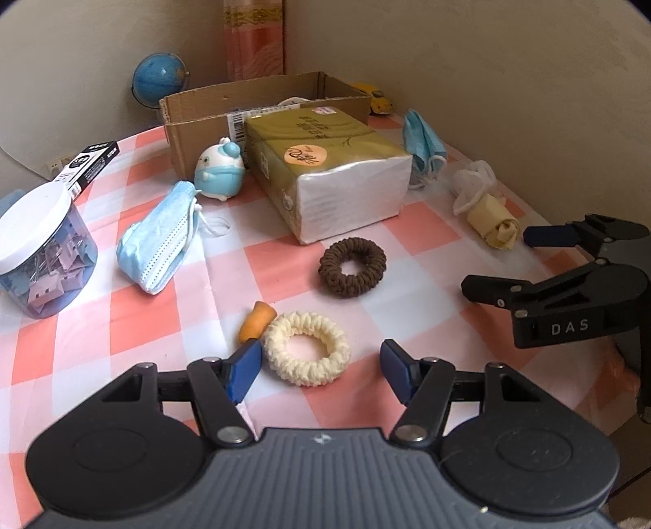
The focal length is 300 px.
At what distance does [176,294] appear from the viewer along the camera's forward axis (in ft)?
0.621

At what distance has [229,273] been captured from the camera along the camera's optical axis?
0.671ft

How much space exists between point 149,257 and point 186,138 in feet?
0.421

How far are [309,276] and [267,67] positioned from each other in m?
0.829

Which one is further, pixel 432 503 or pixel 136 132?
pixel 136 132

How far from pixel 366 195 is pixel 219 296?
0.410 ft

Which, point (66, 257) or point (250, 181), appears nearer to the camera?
point (66, 257)

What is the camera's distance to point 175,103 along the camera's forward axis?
312 mm

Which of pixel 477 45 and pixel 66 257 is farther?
pixel 477 45

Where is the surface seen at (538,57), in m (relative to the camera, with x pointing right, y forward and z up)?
(0.232, 0.197, 0.231)

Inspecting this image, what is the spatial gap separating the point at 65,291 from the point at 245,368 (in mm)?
181

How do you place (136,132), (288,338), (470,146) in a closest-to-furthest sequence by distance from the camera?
(288,338), (470,146), (136,132)

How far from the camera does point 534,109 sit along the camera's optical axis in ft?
0.776

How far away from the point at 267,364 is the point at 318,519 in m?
0.124

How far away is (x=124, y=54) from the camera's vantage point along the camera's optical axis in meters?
0.737

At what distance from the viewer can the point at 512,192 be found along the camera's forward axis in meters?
0.297

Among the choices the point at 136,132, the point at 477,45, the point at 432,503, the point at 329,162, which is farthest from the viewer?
the point at 136,132

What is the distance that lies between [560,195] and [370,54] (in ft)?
1.327

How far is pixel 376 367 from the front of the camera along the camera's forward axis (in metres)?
0.160

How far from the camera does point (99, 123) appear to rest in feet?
2.856

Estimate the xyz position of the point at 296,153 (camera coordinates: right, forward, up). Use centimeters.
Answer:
(-1.7, 19.9, 8.3)

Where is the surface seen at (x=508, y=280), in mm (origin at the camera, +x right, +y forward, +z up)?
(113, 158, -4)

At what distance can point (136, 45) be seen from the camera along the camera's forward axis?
0.737 metres
